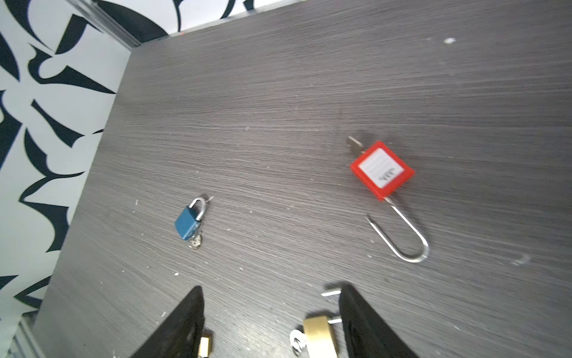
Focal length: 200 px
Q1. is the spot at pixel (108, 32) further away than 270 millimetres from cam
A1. Yep

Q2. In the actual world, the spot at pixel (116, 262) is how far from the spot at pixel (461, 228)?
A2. 530 millimetres

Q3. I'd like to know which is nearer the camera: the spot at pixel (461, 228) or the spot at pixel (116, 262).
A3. The spot at pixel (461, 228)

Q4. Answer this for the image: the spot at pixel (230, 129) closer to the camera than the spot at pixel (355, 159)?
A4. Nope

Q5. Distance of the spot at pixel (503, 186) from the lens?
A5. 177 millimetres

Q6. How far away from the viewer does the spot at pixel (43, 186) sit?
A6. 507 millimetres

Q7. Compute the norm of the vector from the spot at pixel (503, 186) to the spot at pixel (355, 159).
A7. 125 millimetres

